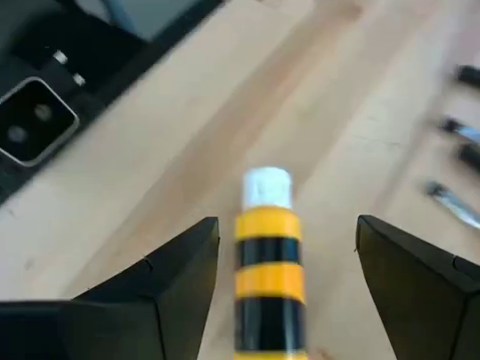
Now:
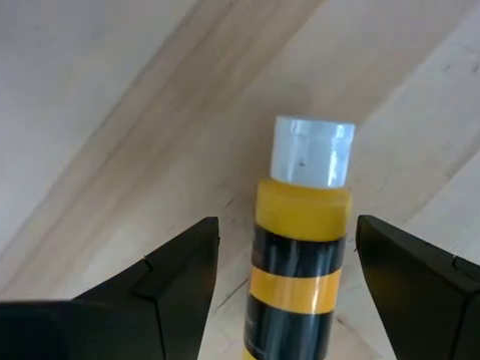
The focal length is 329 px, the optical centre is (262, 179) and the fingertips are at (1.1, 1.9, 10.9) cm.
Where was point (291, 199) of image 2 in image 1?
[257, 214]
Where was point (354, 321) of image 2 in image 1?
[333, 353]
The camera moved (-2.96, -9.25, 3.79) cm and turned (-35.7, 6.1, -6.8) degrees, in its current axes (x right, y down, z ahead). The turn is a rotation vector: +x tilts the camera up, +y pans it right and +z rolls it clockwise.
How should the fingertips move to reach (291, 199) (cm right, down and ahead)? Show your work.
Match in image 1: (257, 214)
Lens distortion: small
Corrected for the turn = (257, 214) rotated by (35.7, -6.1, 6.8) degrees = (226, -12)
Parallax in y = -12 - 199 = -211 px
Pixels from centre = -12 - 179 = -191 px
Depth = (focal length * move down - pixels from centre * move ahead) / parallax = (329 * (-9.25) - (-191) * 3.79) / (-211) = (-3043.25 - (-723.89)) / (-211) = -2319.36 / (-211) = 11.0 cm
Right of the camera = (x - centre x) * depth / focal length = (291 - 262) * 11.0 / 329 = 1.0 cm
Down from the camera = (y - centre y) * depth / focal length = (199 - 179) * 11.0 / 329 = 0.7 cm
From the fingertips = (right, down, depth) - fingertips = (1.0, 0.7, 11.0) - (1.1, 1.9, 10.9) = (-0.1, -1.2, 0.1) cm
Is that point where the fingertips would close? maybe
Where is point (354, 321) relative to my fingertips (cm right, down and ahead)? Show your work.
Match in image 1: (333, 353)
Lens distortion: small
Corrected for the turn = (333, 353) rotated by (35.7, -6.1, 6.8) degrees = (283, 137)
Parallax in y = 137 - 321 = -184 px
Pixels from centre = 137 - 179 = -42 px
Depth = (focal length * move down - pixels from centre * move ahead) / parallax = (329 * (-9.25) - (-42) * 3.79) / (-184) = (-3043.25 - (-159.18)) / (-184) = -2884.07 / (-184) = 15.7 cm
Right of the camera = (x - centre x) * depth / focal length = (354 - 262) * 15.7 / 329 = 4.4 cm
Down from the camera = (y - centre y) * depth / focal length = (321 - 179) * 15.7 / 329 = 6.8 cm
From the fingertips = (right, down, depth) - fingertips = (4.4, 6.8, 15.7) - (1.1, 1.9, 10.9) = (3.3, 4.9, 4.8) cm
Is that point where the fingertips would close? no
